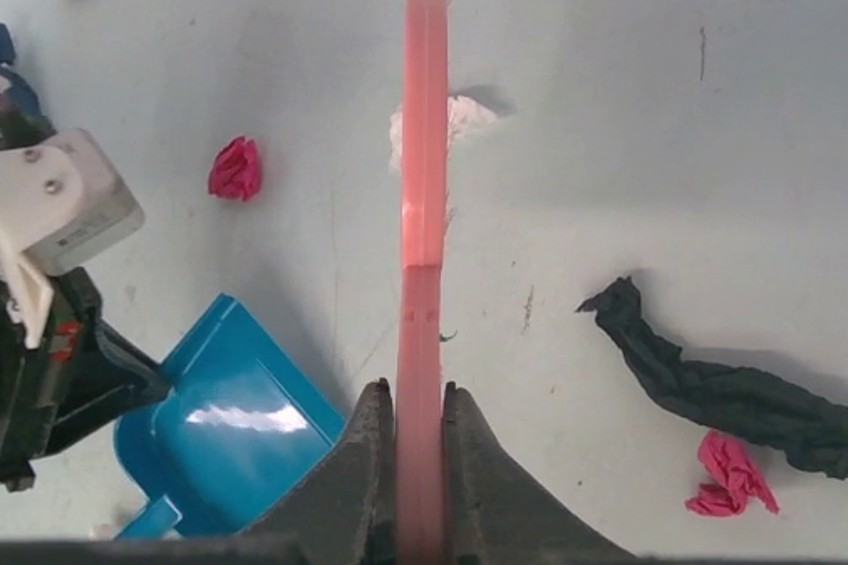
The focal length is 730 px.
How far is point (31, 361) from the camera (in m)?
0.28
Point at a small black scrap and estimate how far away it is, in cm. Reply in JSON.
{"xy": [741, 401], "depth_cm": 29.0}
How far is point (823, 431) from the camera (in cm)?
27.4
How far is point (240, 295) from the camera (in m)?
0.44
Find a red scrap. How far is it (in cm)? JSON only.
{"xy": [233, 181], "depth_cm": 43.4}
